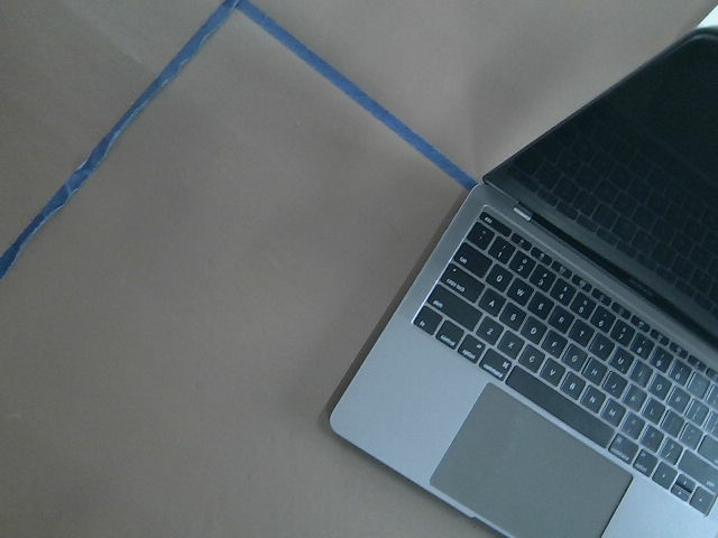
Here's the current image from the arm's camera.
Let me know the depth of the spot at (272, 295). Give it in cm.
36.9

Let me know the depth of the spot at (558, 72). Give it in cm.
41.3

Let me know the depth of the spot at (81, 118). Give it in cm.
35.8

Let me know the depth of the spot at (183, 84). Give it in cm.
37.0

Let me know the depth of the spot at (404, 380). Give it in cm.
37.5

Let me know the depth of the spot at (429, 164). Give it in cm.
39.3

